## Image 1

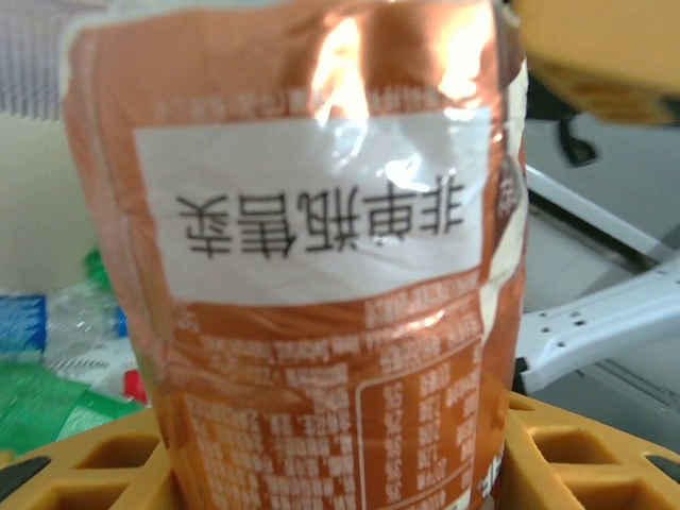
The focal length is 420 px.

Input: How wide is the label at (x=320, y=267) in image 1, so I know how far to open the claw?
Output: 21mm
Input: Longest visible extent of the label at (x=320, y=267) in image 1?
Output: 42mm
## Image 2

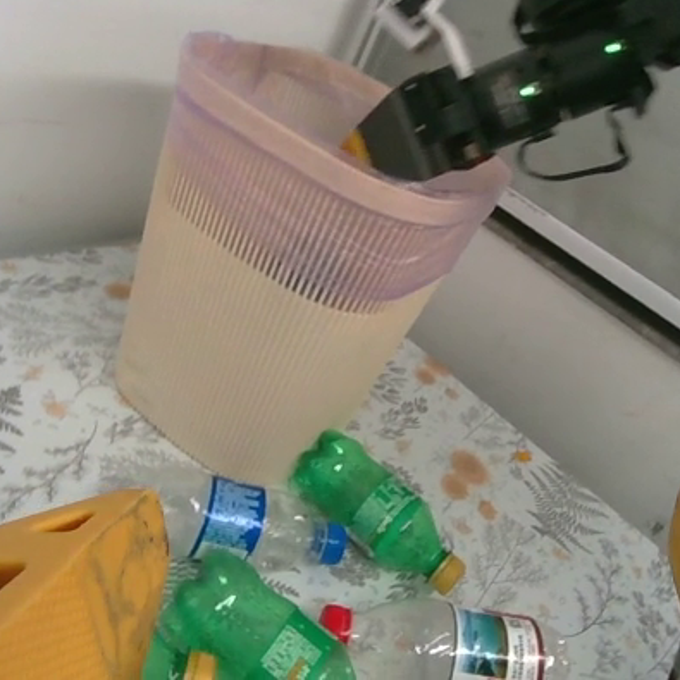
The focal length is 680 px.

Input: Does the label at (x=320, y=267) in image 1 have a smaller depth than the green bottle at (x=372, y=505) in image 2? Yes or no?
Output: Yes
